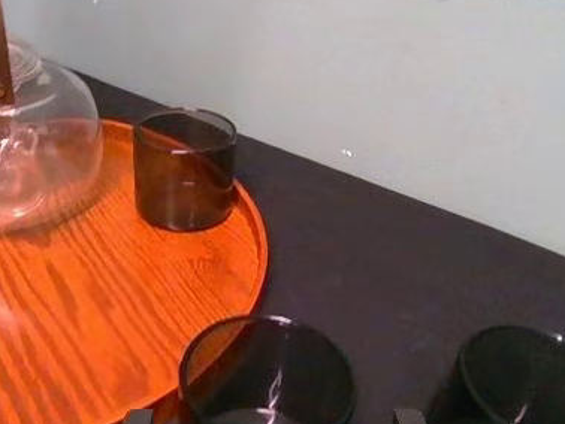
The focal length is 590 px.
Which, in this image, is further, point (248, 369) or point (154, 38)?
point (154, 38)

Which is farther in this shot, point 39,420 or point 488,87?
point 488,87

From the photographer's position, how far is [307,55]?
47.8 cm

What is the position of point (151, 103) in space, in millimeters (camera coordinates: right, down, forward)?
(-128, -105, 575)

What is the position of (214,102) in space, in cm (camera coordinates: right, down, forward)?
(-6.3, -10.1, 55.0)

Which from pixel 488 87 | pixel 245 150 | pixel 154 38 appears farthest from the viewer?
pixel 154 38

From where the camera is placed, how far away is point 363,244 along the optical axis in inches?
15.57

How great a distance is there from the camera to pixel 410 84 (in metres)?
0.439

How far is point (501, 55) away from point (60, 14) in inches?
17.86

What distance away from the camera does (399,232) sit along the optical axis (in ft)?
1.355

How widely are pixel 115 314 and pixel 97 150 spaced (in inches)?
5.16

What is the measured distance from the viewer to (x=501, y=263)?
15.45 inches

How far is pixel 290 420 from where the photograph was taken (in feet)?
0.862

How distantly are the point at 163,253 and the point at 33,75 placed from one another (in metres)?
0.134

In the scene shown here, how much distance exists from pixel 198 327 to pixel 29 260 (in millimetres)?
116

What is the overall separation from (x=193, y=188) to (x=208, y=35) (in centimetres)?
21.1

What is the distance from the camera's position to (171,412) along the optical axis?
0.834ft

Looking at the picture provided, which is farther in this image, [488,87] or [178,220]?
[488,87]

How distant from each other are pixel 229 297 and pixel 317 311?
0.166 feet

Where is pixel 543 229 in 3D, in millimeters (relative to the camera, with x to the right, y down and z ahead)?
(184, 13, 424)

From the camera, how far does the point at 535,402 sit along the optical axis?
0.260m

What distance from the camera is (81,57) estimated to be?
630 millimetres

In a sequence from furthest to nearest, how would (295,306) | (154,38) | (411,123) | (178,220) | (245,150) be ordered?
(154,38)
(245,150)
(411,123)
(178,220)
(295,306)
